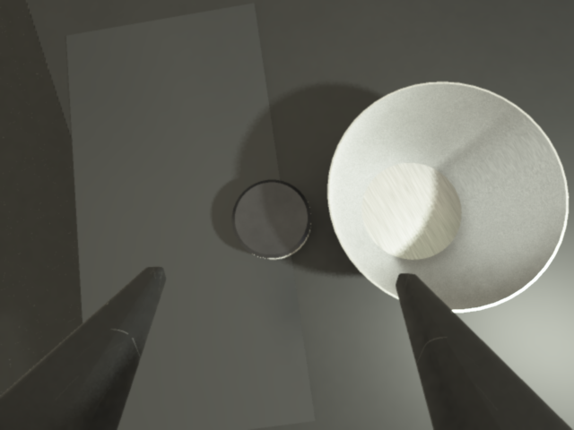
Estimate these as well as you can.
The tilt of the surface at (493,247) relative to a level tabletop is 64°.
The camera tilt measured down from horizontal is 81°.
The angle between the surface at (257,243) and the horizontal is 0°.
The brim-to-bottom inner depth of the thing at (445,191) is 10.1 centimetres.
